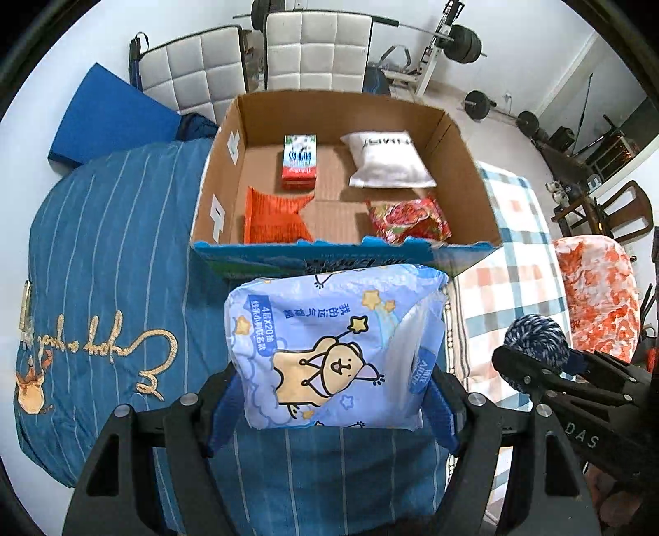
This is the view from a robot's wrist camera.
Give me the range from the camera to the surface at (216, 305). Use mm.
300 mm.

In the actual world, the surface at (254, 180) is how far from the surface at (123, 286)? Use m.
0.262 m.

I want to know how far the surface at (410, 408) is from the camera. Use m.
0.094 m.

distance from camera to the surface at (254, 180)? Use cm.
35.6 cm.

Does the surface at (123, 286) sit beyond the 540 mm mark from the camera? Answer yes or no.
No.

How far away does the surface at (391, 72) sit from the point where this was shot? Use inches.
58.2 in.

